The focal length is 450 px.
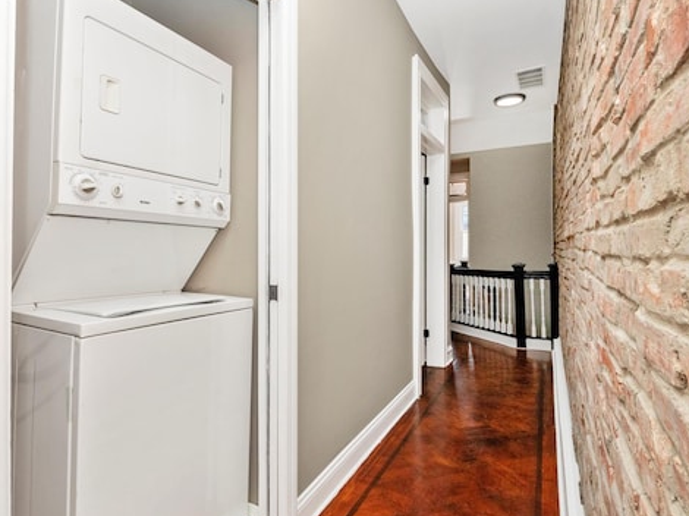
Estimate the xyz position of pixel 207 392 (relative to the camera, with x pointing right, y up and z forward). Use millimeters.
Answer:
(-497, -481, 1579)

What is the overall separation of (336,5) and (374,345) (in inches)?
72.0

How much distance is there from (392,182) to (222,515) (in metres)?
2.09

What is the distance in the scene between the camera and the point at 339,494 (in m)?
2.12

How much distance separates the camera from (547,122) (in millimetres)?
5805

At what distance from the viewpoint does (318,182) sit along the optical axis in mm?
1993

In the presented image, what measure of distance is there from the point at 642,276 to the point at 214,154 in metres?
1.49

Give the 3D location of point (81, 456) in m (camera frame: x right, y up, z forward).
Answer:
(-0.71, -0.53, 1.16)

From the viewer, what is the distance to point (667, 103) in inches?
26.5

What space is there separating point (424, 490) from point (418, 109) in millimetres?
2522

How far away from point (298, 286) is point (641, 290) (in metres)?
1.22

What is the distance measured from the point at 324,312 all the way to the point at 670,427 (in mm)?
1513

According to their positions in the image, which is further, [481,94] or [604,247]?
[481,94]

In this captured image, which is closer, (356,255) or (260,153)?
(260,153)

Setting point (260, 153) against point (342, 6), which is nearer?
point (260, 153)

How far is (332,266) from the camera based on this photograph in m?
2.13

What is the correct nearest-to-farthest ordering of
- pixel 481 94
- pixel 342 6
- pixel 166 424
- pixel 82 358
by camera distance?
pixel 82 358 → pixel 166 424 → pixel 342 6 → pixel 481 94

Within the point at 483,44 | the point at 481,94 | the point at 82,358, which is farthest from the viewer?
the point at 481,94

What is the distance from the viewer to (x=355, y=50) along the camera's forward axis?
7.71 feet

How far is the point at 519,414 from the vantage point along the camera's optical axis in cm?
325

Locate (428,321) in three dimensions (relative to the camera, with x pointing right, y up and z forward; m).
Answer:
(0.79, -0.61, 4.40)

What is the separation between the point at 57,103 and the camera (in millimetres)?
1246

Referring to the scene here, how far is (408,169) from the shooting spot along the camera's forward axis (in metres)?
3.26
